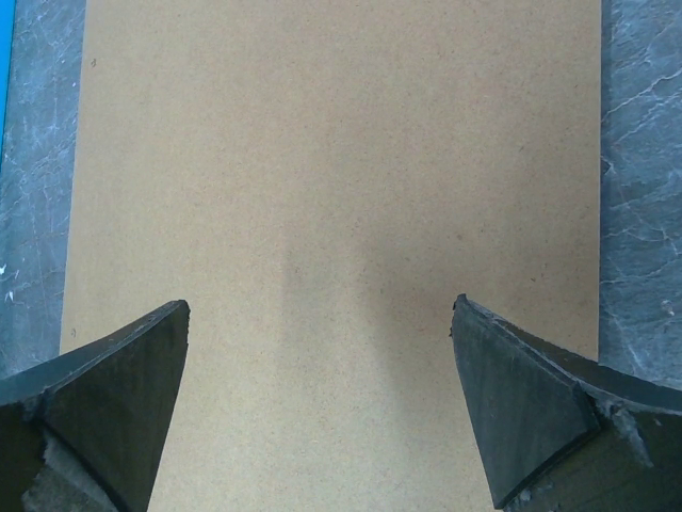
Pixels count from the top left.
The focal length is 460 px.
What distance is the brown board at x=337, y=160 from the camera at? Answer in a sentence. In camera coordinates, the brown board at x=337, y=160 has a depth of 21.1 cm.
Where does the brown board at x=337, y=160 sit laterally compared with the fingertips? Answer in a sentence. The horizontal offset in the image from the tool tip to the brown board at x=337, y=160 is 0.8 cm right.
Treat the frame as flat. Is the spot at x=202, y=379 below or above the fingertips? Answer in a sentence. In the frame, the spot at x=202, y=379 is below the fingertips.
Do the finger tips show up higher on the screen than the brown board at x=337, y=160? No.
